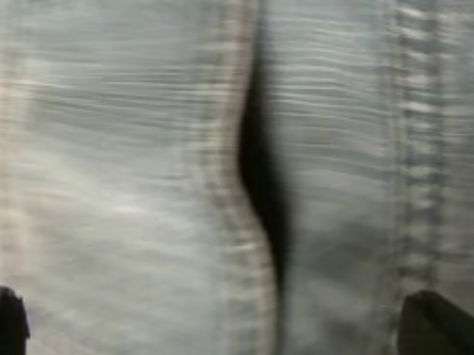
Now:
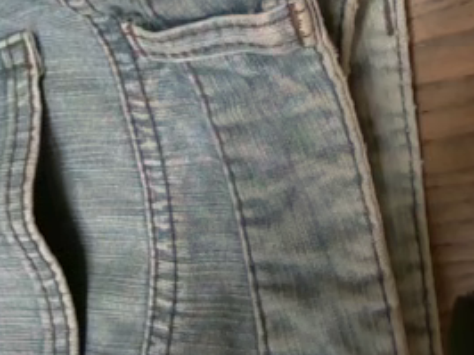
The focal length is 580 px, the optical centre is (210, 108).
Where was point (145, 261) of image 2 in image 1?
[379, 244]
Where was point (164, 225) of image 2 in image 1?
[423, 202]
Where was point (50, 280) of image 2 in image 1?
[242, 246]
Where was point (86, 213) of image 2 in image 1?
[298, 163]
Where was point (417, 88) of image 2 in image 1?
out of view
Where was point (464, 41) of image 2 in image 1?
out of view
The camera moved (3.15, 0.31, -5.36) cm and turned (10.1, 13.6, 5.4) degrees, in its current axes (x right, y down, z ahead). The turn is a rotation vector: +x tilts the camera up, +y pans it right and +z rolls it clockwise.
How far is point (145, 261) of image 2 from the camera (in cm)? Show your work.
In image 1: (379, 244)
Lens distortion: small
Without the rotation = (379, 244) rotated by (-10.1, -13.6, -5.4) degrees = (259, 339)
Parallax in x = 259 - 145 = 114 px
Pixels from centre = 259 - 210 = 49 px
Depth = (focal length * move right - pixels from centre * move ahead) / parallax = (580 * 3.15 - 49 * (-5.36)) / 114 = (1827 - (-262.64)) / 114 = 2089.64 / 114 = 18.3 cm
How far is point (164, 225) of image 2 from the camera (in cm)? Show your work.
In image 1: (423, 202)
Lens distortion: small
Without the rotation = (423, 202) rotated by (-10.1, -13.6, -5.4) degrees = (294, 288)
Parallax in x = 294 - 164 = 130 px
Pixels from centre = 294 - 210 = 84 px
Depth = (focal length * move right - pixels from centre * move ahead) / parallax = (580 * 3.15 - 84 * (-5.36)) / 130 = (1827 - (-450.24)) / 130 = 2277.24 / 130 = 17.5 cm
